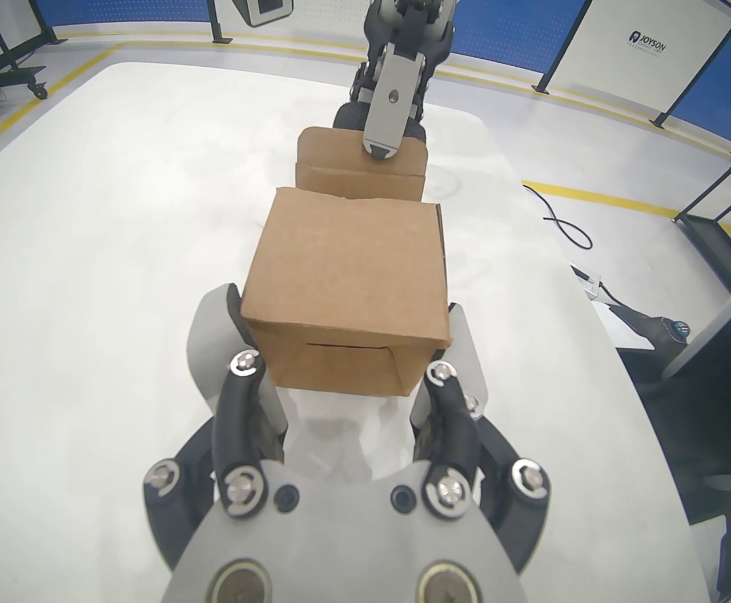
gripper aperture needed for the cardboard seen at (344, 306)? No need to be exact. 8 cm
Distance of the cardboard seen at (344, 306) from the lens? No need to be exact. 10 cm
